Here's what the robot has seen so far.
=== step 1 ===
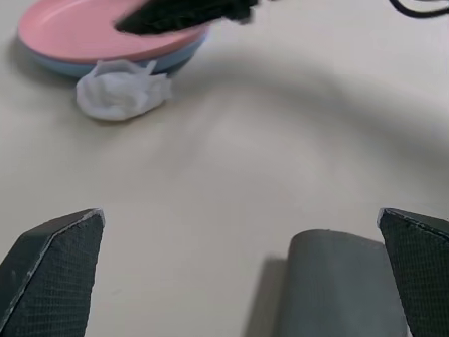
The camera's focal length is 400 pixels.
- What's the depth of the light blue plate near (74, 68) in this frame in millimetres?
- Roughly 344 millimetres.
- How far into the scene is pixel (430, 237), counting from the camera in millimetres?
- About 80 millimetres.
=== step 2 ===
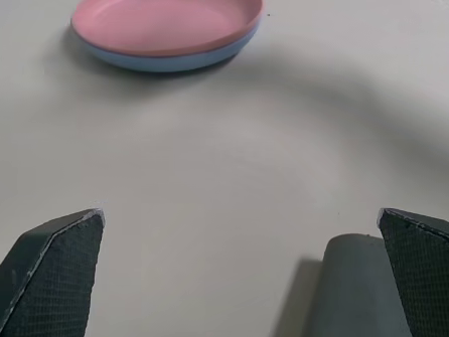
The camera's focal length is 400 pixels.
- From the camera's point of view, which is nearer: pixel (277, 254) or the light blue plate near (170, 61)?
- It looks like pixel (277, 254) is nearer.
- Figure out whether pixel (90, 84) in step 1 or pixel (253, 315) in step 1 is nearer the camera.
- Pixel (253, 315) in step 1, I think.
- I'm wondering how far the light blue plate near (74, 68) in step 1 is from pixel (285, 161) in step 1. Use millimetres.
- About 200 millimetres apart.
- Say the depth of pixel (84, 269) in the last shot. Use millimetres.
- 85 millimetres or so.
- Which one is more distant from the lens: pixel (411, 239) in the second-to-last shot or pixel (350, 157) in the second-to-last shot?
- Pixel (350, 157) in the second-to-last shot is farther.
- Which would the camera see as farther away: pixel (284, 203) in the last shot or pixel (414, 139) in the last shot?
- It's pixel (414, 139) in the last shot.
